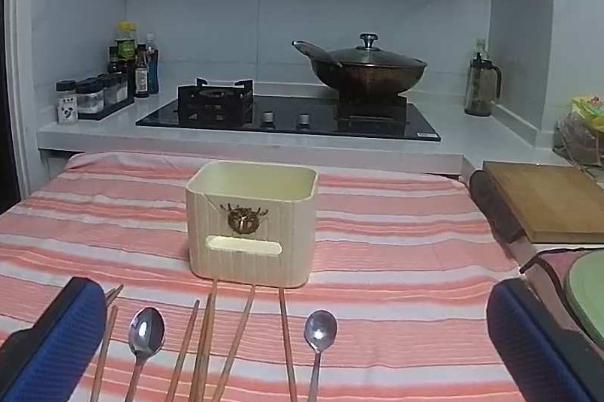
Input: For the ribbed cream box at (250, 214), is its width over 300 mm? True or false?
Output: False.
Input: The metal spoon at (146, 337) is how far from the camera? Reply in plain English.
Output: Roughly 441 mm from the viewpoint.
